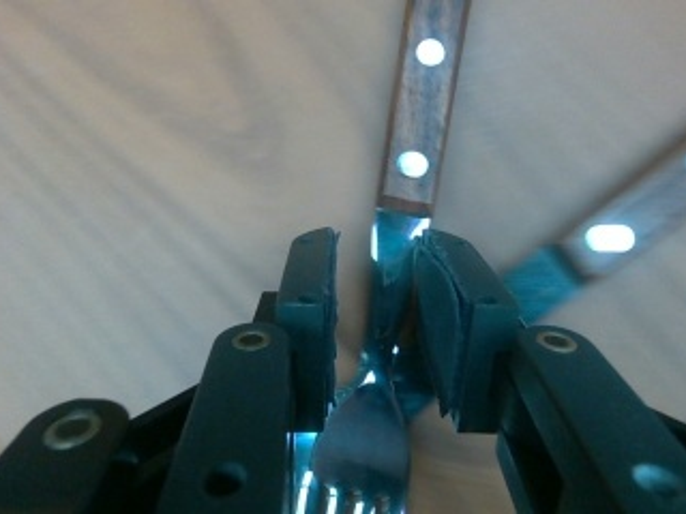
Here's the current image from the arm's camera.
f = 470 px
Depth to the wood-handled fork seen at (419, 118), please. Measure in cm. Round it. about 11 centimetres
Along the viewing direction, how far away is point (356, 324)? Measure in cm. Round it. about 10 centimetres
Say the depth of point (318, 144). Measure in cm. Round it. about 12 centimetres
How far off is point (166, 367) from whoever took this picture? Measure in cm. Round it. about 12 centimetres
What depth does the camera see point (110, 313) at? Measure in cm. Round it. about 12 centimetres
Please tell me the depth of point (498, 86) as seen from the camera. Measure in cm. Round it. about 11 centimetres
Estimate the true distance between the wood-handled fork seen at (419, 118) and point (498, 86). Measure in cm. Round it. about 2 centimetres
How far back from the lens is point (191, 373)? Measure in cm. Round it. about 12 centimetres
